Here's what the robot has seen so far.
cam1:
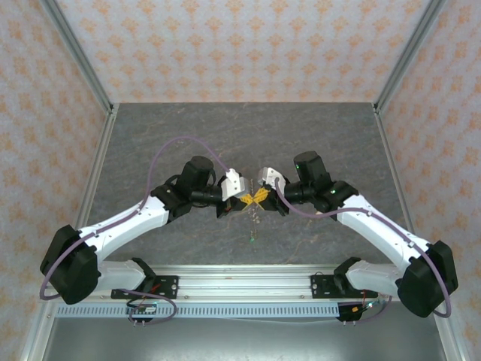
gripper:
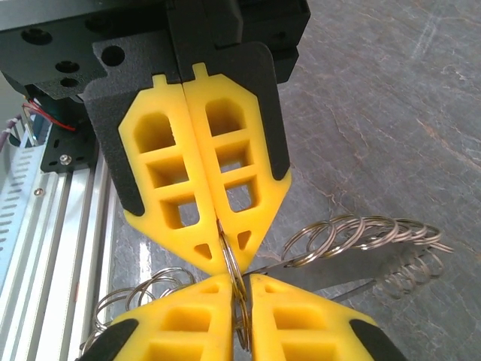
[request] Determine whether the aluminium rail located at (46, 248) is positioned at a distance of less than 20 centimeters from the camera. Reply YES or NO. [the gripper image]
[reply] NO
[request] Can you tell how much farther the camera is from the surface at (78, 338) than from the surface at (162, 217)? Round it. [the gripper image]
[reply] approximately 18 centimeters
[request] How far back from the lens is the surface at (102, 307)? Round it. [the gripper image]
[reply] approximately 27 centimeters
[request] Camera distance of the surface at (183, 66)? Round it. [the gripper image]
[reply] approximately 8 centimeters
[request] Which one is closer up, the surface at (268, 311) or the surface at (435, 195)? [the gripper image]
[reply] the surface at (268, 311)
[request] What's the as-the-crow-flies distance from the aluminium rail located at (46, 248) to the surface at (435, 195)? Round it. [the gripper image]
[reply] approximately 43 centimeters
